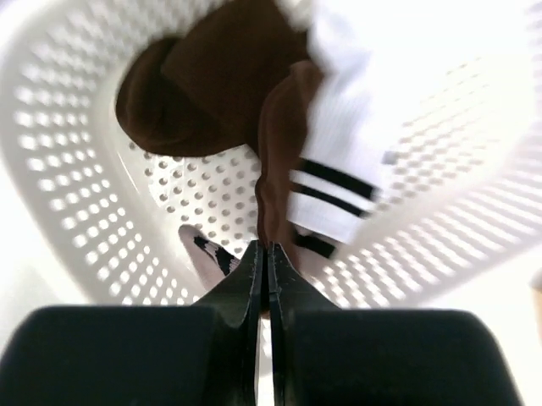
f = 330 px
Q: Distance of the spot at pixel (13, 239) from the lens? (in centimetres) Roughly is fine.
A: Around 25 centimetres.
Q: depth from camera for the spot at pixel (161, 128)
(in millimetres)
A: Looks like 226 millimetres.
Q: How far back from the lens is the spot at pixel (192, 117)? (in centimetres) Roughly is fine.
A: 22 centimetres, roughly.
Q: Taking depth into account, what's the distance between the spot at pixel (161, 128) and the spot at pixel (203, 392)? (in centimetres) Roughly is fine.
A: approx 22 centimetres
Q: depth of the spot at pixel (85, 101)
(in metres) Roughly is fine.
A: 0.21 metres from the camera.
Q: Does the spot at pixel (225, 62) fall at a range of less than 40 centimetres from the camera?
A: yep
